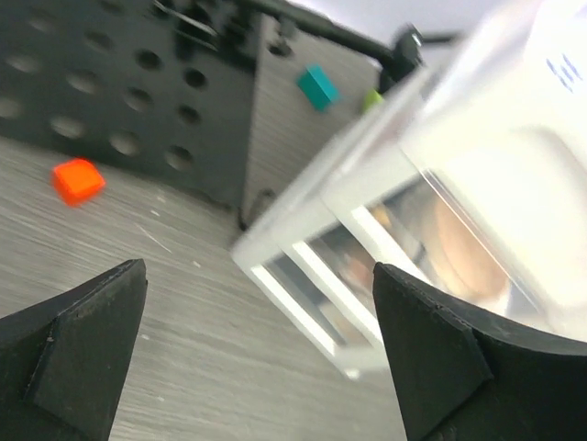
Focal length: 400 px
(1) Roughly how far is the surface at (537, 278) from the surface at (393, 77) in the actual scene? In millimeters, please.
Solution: It comes to 290 millimeters.
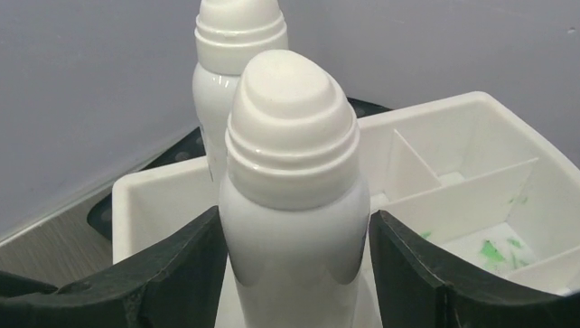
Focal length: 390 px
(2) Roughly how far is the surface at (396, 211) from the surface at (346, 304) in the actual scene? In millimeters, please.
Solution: It comes to 79 millimeters.
